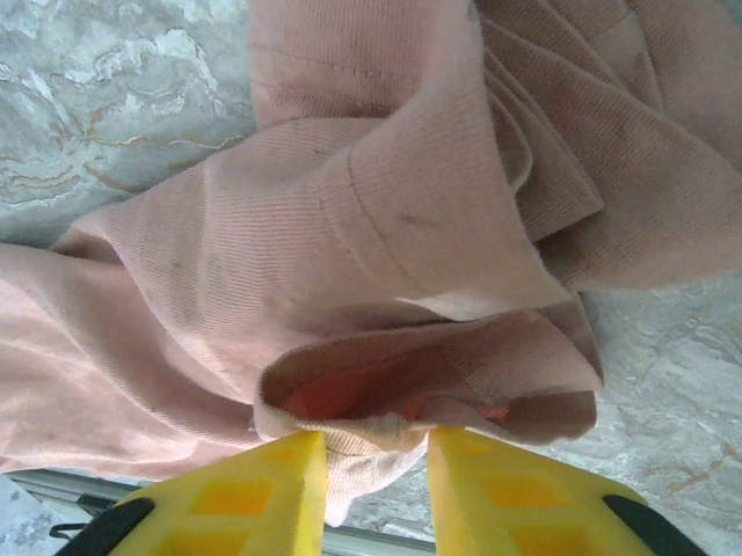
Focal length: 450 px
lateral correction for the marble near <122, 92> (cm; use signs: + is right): -7
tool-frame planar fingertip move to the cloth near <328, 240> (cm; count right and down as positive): [-1, -5]
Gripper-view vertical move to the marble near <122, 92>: up
